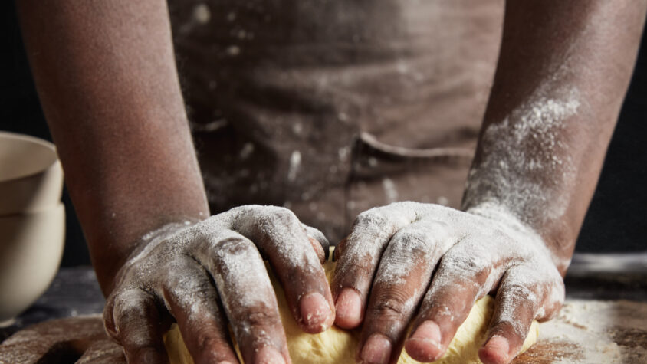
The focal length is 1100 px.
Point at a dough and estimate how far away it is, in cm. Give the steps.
Position in the image: (339, 352)
Edge pixels: (170, 359), (534, 339)
Size in the image = sqrt((534 - 170)^2 + (359 - 339)^2) = 365 px
True size: about 20.6 cm
Depth = focal length * true size / size in the image = 1100 * 20.6 / 365 = 62.1 cm
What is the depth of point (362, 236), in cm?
63.5
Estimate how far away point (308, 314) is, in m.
0.587
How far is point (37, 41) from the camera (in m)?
0.743
